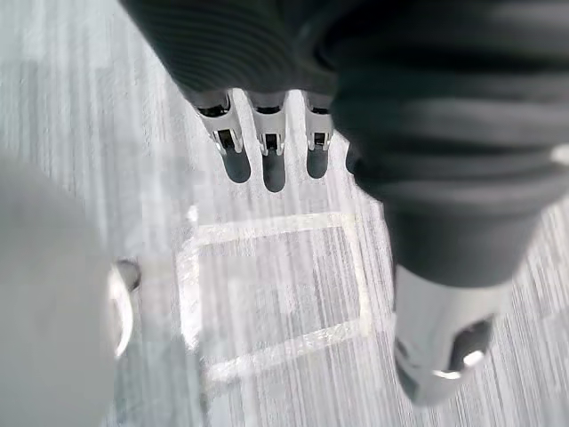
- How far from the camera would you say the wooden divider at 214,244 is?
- Not in frame
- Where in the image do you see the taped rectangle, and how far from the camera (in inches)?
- 275,294, 22.1 inches
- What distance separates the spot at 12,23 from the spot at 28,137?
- About 8.1 inches
